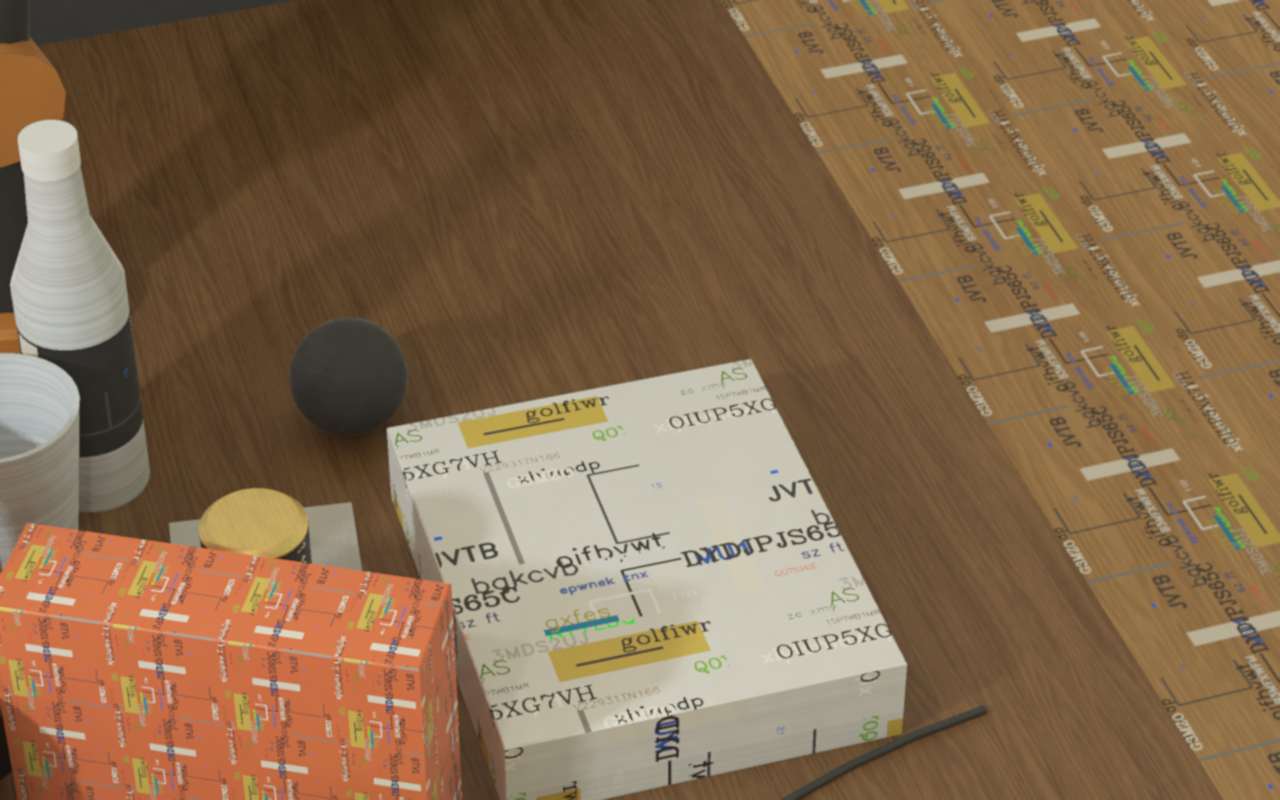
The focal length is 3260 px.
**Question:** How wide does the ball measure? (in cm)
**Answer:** 7 cm.

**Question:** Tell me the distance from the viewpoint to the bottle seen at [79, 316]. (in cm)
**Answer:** 170 cm.

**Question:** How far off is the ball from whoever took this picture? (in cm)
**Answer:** 179 cm.

